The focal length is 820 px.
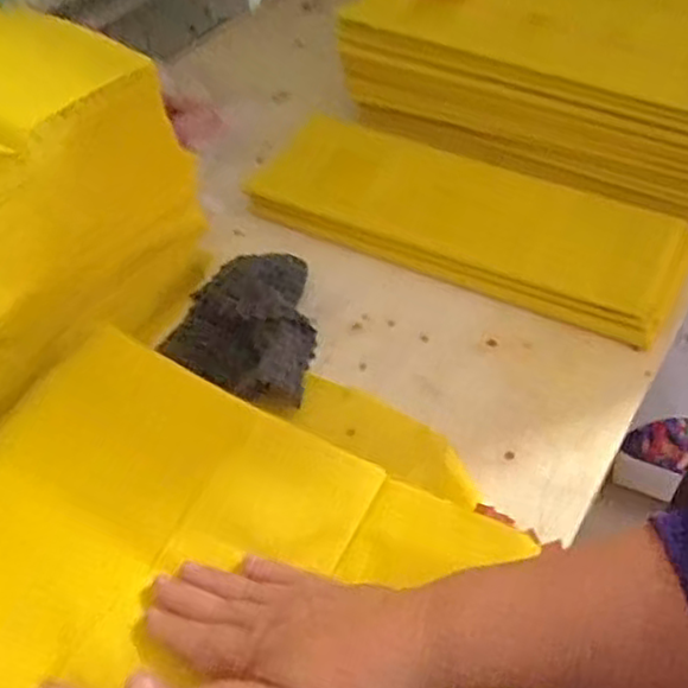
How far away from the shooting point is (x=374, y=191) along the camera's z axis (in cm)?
70.1

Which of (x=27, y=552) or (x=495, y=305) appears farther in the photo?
(x=495, y=305)

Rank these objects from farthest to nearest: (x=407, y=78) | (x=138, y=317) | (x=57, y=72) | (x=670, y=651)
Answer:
1. (x=407, y=78)
2. (x=138, y=317)
3. (x=57, y=72)
4. (x=670, y=651)

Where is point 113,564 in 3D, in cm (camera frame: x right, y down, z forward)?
(-12.2, 11.9, 47.1)

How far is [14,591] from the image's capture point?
0.47 meters

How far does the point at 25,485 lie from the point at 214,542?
12.3cm

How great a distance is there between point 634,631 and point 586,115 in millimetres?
489

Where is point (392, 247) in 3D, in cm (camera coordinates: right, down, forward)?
(4.3, -8.2, 68.6)

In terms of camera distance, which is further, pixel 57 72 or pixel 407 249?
pixel 407 249

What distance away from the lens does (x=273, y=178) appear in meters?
0.73

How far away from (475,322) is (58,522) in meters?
0.32

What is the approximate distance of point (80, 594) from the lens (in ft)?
1.52

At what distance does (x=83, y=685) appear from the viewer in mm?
424

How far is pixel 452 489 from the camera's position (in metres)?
0.54

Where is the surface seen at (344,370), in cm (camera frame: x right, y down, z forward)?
(0.3, 1.9, 61.7)

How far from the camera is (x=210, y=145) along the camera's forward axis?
780 millimetres

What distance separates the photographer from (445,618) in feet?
1.15

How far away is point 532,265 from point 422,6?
0.987 ft

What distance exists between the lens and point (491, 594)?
34.9 cm

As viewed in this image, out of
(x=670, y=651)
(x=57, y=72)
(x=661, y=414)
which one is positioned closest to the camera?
(x=670, y=651)

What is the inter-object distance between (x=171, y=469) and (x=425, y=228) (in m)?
0.30

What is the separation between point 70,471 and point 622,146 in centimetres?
50.3
